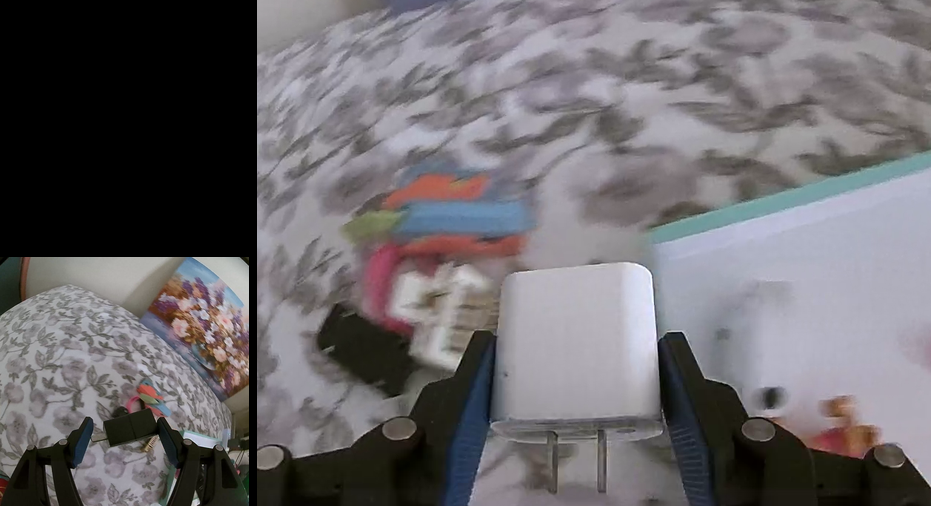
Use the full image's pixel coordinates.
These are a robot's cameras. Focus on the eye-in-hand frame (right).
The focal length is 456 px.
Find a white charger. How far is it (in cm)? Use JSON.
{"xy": [576, 346], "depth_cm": 10.8}
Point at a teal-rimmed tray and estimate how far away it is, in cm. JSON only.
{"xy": [847, 197], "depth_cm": 21.3}
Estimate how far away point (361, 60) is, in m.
0.435
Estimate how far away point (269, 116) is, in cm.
43.6
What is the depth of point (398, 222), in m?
0.223
